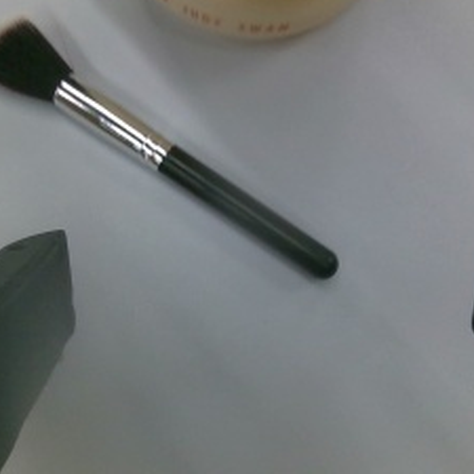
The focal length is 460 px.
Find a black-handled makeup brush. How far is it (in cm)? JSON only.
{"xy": [26, 66], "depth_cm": 16.1}
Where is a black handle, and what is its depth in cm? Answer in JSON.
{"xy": [184, 169], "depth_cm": 16.5}
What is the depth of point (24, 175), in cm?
17.4
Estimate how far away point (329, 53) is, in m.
0.18
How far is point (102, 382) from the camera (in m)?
0.17
